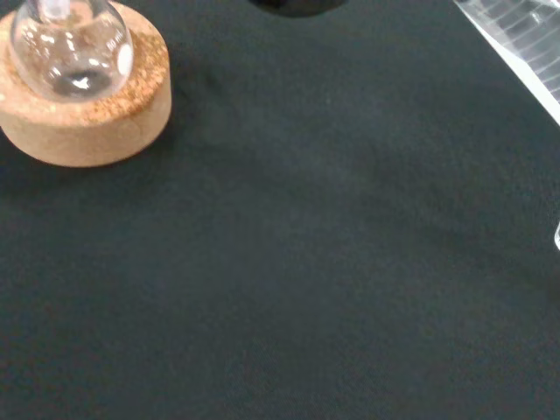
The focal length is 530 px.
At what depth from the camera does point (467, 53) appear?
1.049ft

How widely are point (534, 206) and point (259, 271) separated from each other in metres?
0.144

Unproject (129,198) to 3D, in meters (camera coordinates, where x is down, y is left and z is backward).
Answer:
(-0.006, 0.067, -0.234)

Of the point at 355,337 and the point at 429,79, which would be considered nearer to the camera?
the point at 355,337

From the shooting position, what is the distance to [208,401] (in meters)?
0.197

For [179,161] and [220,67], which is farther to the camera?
[220,67]

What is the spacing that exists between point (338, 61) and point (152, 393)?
0.651 feet

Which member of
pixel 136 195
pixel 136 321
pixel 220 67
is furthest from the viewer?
pixel 220 67

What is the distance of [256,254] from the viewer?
23.0 centimetres

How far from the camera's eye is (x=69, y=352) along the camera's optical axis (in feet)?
0.648

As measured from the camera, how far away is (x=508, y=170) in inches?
10.94

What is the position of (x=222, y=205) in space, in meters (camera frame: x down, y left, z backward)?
(-0.003, 0.027, -0.240)

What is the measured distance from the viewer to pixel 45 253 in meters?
0.215

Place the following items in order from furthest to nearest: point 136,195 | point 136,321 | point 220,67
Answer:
point 220,67 → point 136,195 → point 136,321

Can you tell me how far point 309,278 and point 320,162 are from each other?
6.3cm

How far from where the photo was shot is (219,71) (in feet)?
0.922

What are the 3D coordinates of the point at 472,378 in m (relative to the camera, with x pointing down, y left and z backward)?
(0.068, -0.077, -0.218)

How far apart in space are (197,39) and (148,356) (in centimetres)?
17.2

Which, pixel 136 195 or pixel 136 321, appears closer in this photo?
pixel 136 321

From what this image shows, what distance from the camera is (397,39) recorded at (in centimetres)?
31.6

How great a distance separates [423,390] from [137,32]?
0.197 m

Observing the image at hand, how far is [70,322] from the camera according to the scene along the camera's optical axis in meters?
0.203

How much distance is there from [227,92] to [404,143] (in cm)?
9.5
